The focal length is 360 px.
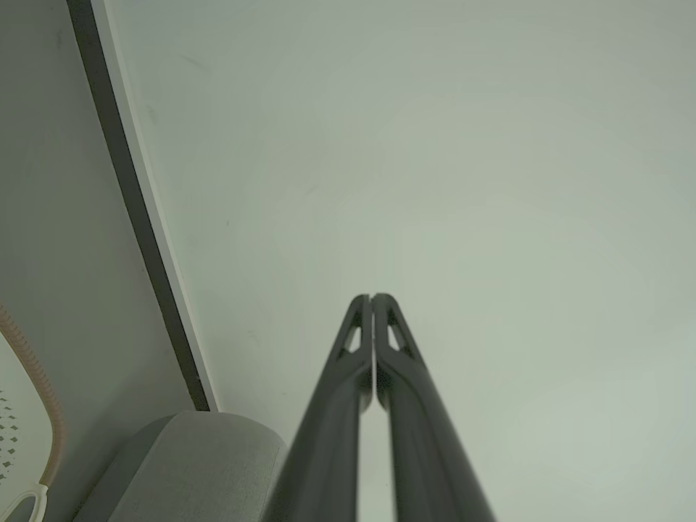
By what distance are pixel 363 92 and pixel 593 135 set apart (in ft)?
1.313

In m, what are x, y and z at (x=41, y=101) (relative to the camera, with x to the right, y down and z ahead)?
(-0.456, -0.239, 0.535)

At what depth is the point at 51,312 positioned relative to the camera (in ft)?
1.825

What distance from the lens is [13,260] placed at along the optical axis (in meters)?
0.498

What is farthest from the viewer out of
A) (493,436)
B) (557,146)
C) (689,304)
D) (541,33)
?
(493,436)

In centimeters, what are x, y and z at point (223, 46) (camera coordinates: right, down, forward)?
(-19.9, -34.5, 58.1)

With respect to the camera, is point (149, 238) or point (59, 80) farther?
point (149, 238)

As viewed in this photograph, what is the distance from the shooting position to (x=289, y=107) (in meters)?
0.615

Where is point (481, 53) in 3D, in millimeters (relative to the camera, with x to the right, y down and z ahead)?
(209, -327, 552)

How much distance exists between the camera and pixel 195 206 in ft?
2.339

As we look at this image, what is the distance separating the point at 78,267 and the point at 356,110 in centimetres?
54.2

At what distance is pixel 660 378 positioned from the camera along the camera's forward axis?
0.797 meters

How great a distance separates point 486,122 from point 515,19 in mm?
150

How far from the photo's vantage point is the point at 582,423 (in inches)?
35.00

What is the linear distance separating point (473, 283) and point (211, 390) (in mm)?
725

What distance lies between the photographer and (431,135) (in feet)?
2.016

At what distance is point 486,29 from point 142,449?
91.7cm

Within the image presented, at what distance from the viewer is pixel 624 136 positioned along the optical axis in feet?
1.914

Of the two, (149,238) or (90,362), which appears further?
(149,238)

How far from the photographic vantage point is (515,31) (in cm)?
53.4

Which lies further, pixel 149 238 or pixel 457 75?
pixel 149 238

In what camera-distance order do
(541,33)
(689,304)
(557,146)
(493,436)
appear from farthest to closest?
(493,436)
(689,304)
(557,146)
(541,33)

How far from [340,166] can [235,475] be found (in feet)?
1.865
